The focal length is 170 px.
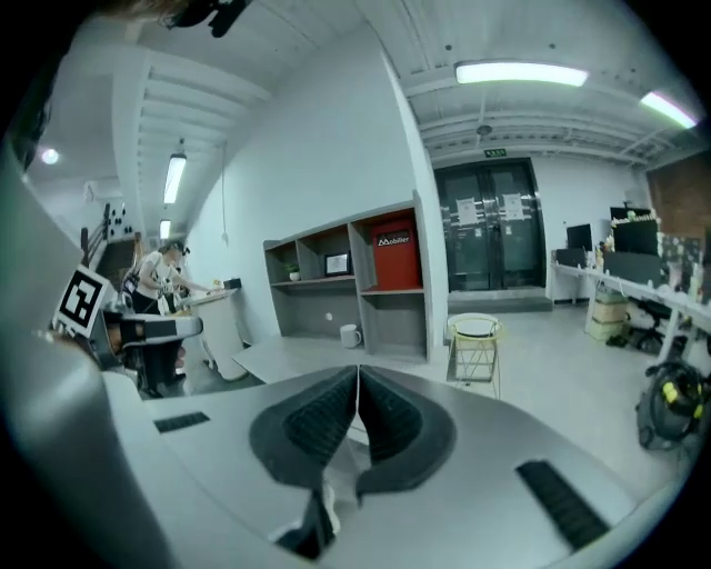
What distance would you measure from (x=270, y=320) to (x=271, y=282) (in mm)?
521

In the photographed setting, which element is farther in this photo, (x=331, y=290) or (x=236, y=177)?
(x=236, y=177)

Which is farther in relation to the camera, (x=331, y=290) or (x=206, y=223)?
(x=206, y=223)

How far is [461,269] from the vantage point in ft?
9.56

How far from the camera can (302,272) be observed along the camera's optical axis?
809 mm

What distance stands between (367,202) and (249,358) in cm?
99.3

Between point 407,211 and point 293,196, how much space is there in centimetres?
74.8

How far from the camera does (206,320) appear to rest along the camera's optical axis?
3.701ft

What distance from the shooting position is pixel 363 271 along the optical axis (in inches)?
27.47

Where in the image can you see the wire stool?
(476, 345)

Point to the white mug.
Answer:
(350,336)

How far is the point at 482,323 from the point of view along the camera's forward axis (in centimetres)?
117.3

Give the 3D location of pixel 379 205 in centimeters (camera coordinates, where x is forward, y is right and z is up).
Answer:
(69.5, 9.2, 34.9)

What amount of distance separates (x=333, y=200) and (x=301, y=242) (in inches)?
10.68

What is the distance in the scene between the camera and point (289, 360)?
2.412ft

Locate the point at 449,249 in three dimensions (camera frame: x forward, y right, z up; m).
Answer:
(2.956, 1.739, 0.667)

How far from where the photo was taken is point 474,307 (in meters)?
2.63

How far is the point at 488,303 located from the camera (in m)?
2.53

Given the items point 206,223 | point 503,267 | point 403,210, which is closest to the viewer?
point 403,210
